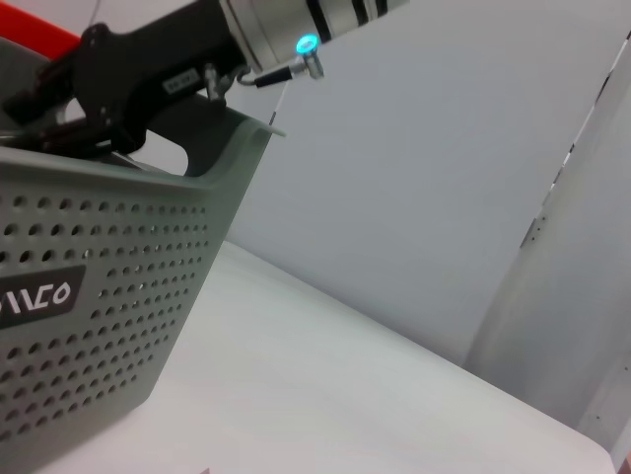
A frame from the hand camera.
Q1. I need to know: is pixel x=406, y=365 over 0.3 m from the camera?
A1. Yes.

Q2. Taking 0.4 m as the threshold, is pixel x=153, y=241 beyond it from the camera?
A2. No.

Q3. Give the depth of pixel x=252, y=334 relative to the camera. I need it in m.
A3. 0.585 m.

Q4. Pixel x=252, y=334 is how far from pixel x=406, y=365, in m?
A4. 0.209 m.

